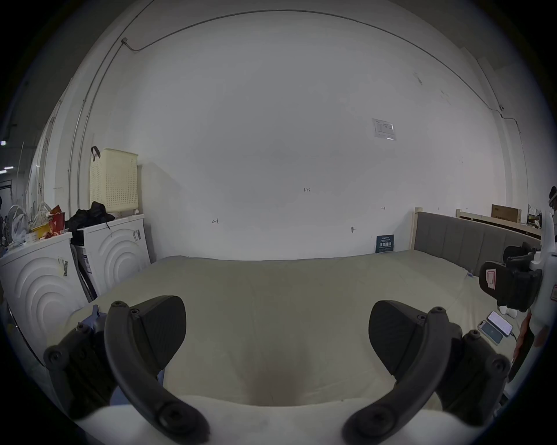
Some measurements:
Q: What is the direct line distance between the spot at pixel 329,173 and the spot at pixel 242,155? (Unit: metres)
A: 0.604 meters
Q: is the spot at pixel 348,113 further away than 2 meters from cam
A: no
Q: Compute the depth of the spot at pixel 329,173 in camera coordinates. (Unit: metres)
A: 1.062 meters
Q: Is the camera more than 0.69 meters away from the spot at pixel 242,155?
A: yes
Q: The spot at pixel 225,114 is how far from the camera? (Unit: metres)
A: 0.993 meters
